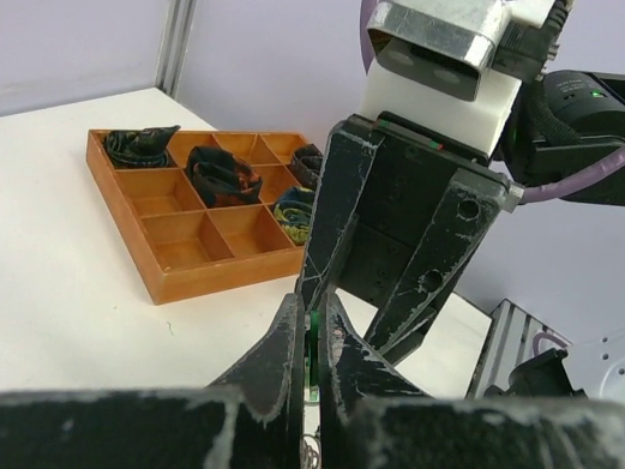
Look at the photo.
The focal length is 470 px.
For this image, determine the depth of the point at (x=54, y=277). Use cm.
47.8 cm.
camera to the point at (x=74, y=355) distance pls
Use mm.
423 mm.
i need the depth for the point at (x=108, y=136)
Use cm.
58.5 cm.
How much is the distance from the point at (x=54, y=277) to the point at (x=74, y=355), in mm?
98 mm.
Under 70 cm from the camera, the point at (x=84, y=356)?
Yes.
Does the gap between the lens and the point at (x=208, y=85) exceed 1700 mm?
No.
